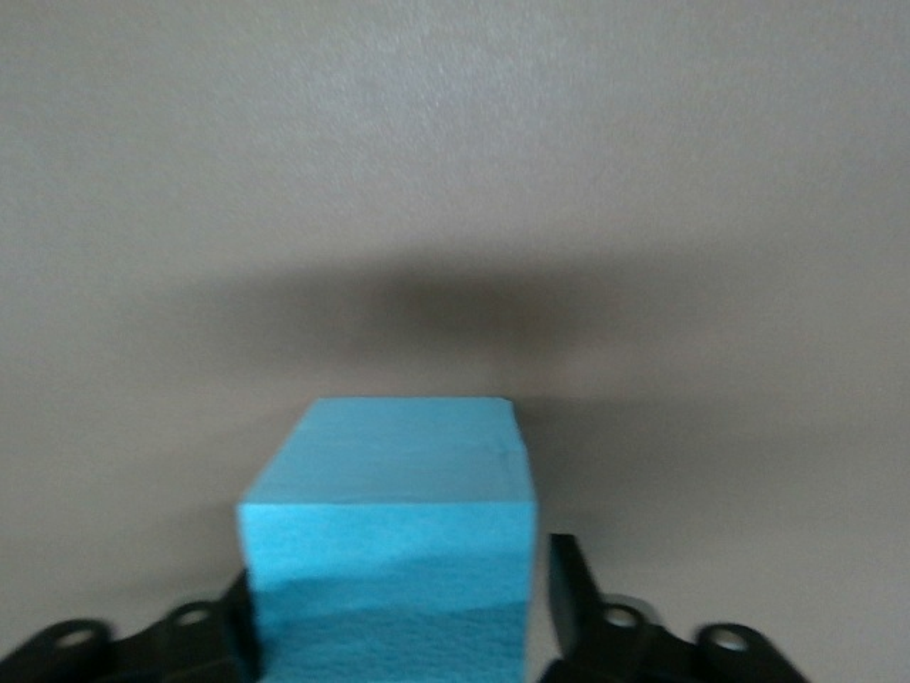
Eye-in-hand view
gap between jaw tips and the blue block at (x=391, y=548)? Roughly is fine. 2 in
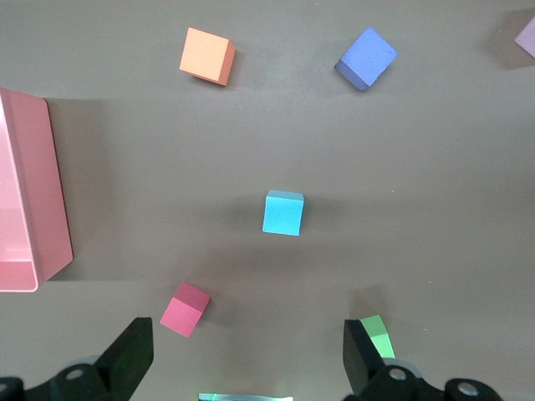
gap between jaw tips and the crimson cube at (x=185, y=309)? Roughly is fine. 17 in
